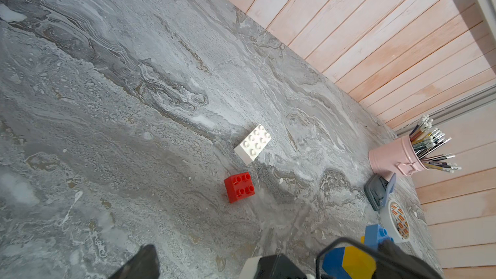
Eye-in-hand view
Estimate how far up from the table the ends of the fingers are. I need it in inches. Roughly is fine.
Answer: 7 inches
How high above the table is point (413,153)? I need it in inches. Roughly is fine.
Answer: 4 inches
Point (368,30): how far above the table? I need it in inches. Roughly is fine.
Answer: 6 inches
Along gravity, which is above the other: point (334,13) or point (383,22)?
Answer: point (383,22)
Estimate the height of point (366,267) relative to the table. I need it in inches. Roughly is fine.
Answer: 3 inches
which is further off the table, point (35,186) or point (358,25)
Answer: point (358,25)
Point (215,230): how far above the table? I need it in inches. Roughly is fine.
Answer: 0 inches
